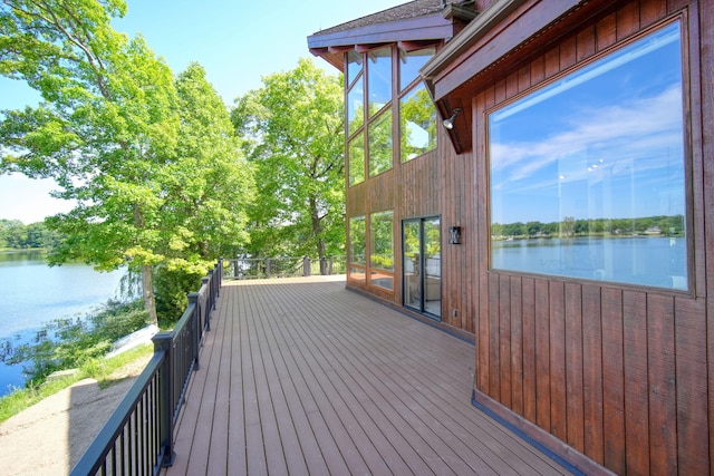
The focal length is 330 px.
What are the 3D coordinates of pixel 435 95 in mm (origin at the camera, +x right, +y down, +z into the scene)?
(728, -1322, 3043)

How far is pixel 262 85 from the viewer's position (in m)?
16.6

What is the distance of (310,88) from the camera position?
15.9 meters

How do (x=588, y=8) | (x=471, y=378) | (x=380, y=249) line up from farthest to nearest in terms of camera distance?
(x=380, y=249)
(x=471, y=378)
(x=588, y=8)

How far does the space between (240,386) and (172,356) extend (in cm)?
116

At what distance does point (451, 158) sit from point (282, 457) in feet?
14.3

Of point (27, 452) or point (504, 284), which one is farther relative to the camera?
point (27, 452)

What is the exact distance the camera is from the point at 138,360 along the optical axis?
24.0 ft

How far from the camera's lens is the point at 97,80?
34.6 feet

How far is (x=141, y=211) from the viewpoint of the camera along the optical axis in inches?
423

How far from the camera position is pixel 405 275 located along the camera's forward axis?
6.51 m

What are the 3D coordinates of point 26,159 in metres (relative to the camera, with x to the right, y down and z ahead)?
(-9.58, -2.26, 9.52)

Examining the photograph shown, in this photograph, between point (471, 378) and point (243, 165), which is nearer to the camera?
point (471, 378)

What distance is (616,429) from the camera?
183 cm

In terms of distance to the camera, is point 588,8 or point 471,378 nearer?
point 588,8

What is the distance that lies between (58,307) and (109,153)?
12698 mm

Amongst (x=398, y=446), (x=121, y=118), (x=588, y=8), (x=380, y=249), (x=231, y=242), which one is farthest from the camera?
(x=231, y=242)

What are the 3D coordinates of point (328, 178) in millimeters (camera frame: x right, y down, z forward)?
(-1378, -2865, 15922)

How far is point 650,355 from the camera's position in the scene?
167 cm

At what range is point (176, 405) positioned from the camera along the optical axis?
2.72m

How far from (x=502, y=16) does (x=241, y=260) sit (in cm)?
1170

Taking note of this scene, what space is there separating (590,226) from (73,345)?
1500 cm

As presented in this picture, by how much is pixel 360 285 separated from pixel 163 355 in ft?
21.7
